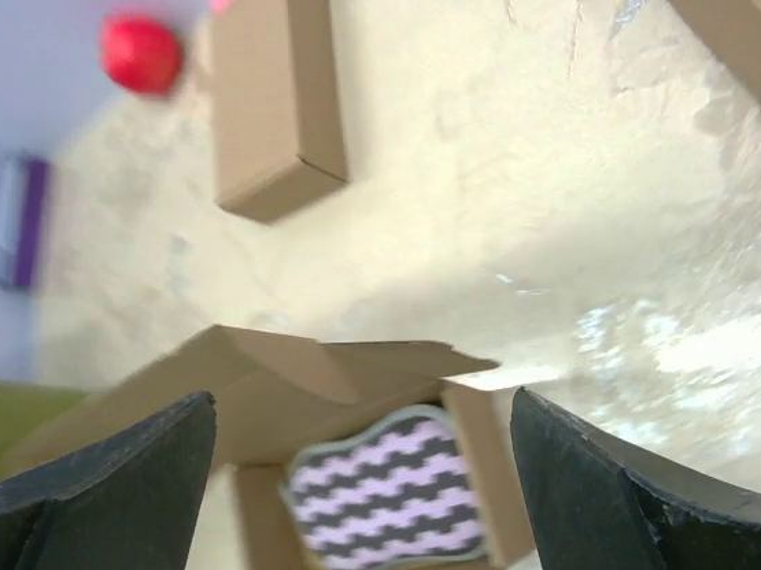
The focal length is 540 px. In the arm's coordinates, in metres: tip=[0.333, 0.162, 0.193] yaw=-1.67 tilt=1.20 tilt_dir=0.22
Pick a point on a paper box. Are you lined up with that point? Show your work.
Paper box: at (747, 33)
Going straight down, the gripper lands at: (572, 425)
Offset right in the image ≈ 0.099 m
Offset up in the image ≈ 0.155 m
Image right, in the arm's axes = (cos(yaw), sin(yaw)) = (cos(-1.67), sin(-1.67)) = (-0.099, -0.995)
Image up, in the arm's axes = (-sin(yaw), cos(yaw)) = (0.995, -0.099)
Move = offset right × image right + offset up × image up = 0.099 × (-0.099, -0.995) + 0.155 × (0.995, -0.099) = (0.144, -0.114) m
Target = tip + move = (0.333, 0.162) + (0.144, -0.114) = (0.477, 0.048) m
Distance to move = √(0.144² + (-0.114)²) = 0.184 m
Lined up (within 0.02 m)? 0.184 ≥ 0.02, so no
